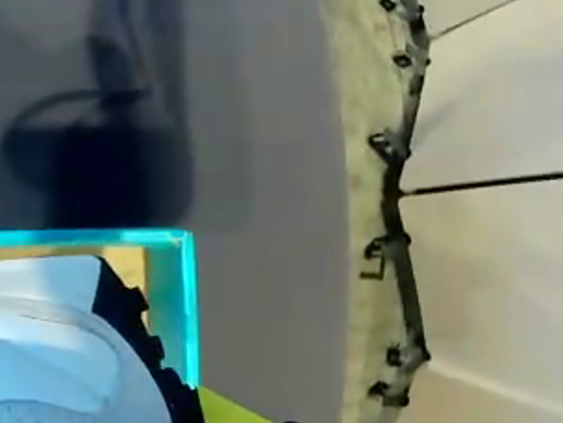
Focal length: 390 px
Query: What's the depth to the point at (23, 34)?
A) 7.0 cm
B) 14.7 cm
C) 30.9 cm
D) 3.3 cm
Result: C
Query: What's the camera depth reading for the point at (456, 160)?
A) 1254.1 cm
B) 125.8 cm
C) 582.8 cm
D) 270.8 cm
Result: B
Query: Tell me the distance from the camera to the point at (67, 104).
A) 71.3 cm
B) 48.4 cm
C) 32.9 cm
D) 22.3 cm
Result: C
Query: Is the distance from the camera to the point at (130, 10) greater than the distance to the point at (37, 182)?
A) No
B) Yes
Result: B
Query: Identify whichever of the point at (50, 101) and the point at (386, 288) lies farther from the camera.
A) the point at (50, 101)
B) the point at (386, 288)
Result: B
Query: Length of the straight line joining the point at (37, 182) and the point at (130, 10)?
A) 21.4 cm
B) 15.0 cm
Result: A
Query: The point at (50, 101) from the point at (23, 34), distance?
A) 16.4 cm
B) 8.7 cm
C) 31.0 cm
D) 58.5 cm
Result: B
